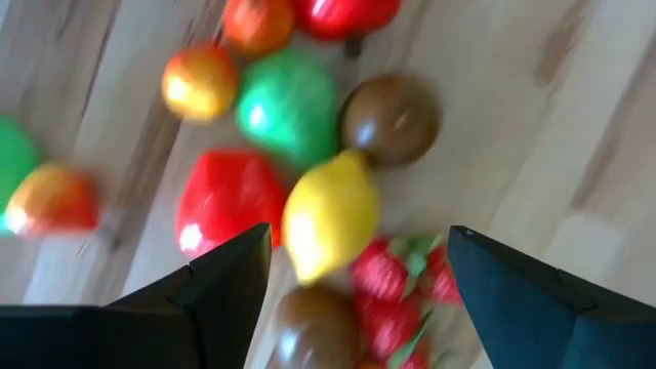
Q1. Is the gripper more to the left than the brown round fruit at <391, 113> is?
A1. Yes

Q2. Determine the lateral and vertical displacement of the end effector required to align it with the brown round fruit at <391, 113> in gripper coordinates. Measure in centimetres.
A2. Right: 2 cm, up: 4 cm

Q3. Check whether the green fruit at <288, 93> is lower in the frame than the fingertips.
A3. No

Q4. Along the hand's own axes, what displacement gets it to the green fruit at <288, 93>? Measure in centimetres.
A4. Left: 3 cm, up: 4 cm, forward: 6 cm

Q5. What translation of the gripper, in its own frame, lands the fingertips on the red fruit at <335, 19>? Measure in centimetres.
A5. Left: 1 cm, up: 8 cm, forward: 7 cm

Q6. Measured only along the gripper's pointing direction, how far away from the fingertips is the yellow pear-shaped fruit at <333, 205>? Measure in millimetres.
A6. 39 mm

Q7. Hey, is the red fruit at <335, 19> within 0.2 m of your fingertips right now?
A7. Yes

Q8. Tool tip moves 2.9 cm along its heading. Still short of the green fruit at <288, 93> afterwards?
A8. Yes

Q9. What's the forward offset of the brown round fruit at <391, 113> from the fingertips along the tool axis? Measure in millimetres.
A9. 56 mm

